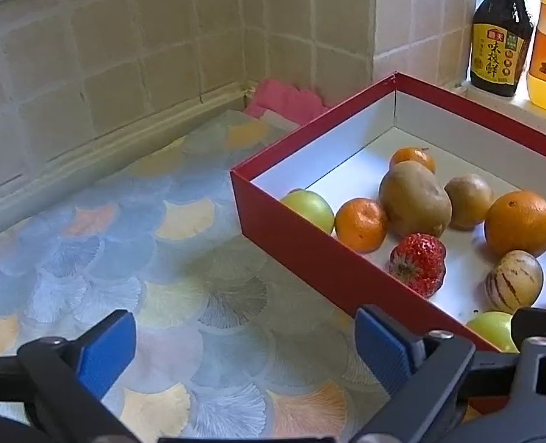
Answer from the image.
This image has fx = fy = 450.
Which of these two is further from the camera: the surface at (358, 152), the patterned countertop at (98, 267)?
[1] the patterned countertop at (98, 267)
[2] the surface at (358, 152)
[2] the surface at (358, 152)
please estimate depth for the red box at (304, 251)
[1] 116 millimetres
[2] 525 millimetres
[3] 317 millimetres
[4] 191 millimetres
[3] 317 millimetres
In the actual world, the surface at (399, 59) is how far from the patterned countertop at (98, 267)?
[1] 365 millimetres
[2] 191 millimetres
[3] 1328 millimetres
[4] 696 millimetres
[1] 365 millimetres
